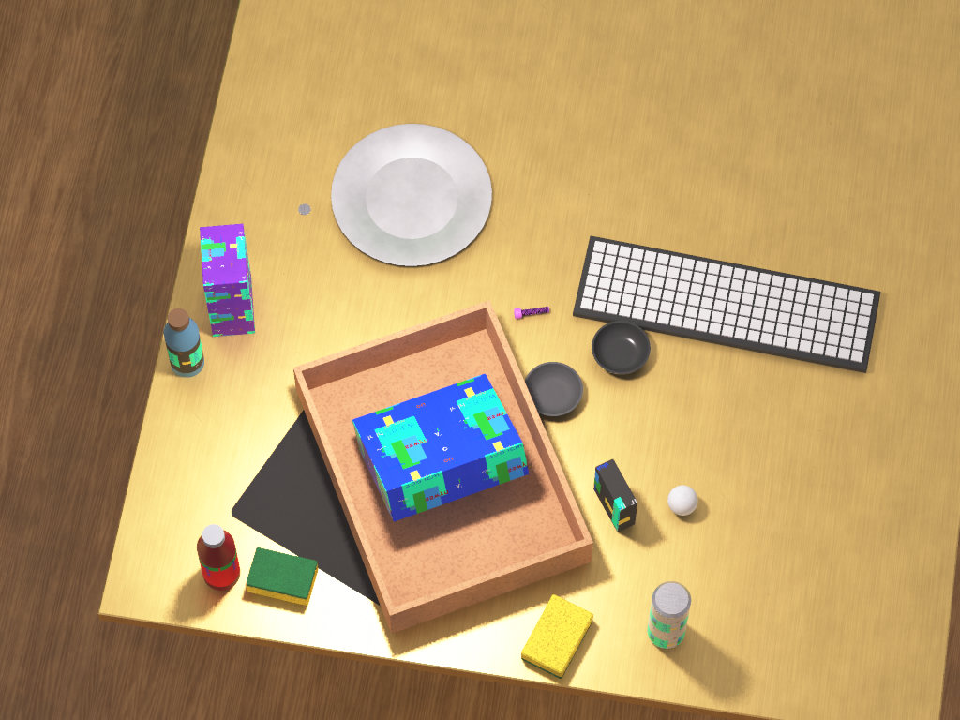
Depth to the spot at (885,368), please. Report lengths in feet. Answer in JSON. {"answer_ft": 14.1}
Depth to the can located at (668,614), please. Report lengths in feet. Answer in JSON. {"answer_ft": 13.1}
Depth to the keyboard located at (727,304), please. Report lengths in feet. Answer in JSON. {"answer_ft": 14.1}
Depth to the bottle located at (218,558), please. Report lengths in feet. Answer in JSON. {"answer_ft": 13.3}
